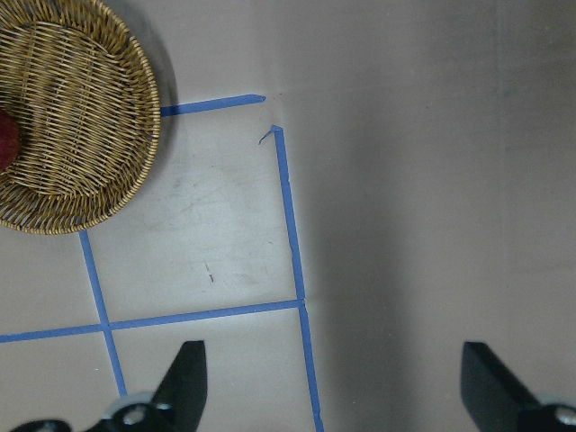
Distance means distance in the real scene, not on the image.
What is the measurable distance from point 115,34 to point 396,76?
28.2cm

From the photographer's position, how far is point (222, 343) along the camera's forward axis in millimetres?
511

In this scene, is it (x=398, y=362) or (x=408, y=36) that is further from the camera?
(x=398, y=362)

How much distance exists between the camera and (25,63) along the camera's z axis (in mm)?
426

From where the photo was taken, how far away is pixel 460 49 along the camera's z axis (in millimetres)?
427

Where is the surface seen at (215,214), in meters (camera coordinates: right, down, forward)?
(-0.090, -0.001, 0.471)

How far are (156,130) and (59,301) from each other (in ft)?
0.805

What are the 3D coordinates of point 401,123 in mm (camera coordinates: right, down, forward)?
(113, -98, 446)

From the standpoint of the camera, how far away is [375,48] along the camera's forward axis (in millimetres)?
427

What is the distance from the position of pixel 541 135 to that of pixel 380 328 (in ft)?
0.921

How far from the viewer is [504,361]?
1.700 ft

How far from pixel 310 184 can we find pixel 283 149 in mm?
49

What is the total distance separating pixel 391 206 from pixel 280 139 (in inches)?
5.66

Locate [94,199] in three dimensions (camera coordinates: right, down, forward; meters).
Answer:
(-0.217, -0.018, 0.453)

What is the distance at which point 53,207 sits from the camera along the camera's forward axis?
1.489 ft

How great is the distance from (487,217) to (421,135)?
0.401 feet

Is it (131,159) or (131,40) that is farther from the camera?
(131,159)

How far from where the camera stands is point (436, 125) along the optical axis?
1.466ft

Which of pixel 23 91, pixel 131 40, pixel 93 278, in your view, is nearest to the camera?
pixel 131 40

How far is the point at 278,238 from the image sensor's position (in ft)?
1.570

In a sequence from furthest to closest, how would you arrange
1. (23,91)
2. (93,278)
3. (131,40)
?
(93,278)
(23,91)
(131,40)

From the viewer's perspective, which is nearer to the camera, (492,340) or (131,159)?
(131,159)

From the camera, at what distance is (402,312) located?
1.646ft
